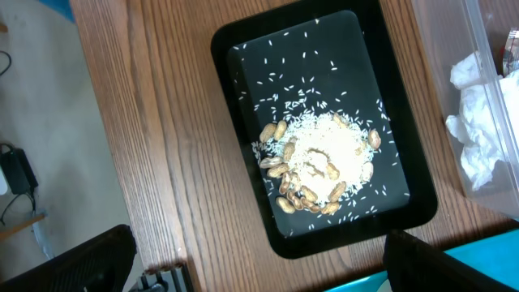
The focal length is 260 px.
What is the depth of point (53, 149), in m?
1.202
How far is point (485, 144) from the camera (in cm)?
27.7
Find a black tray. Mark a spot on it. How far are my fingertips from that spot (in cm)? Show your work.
Where the fingertips would meet: pixel (257, 239), depth ≈ 9.5 cm
Black tray: pixel (406, 211), depth ≈ 31.3 cm
Ahead = object depth - fingertip depth = 31.3 - 9.5 = 21.8 cm
Right of the fingertips ≈ 17.6 cm
Down from the fingertips ≈ 4.4 cm
Total distance = sqrt(ahead^2 + right^2 + down^2) = sqrt(21.8^2 + 17.6^2 + 4.4^2) = 28.4 cm
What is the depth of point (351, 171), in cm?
31.4
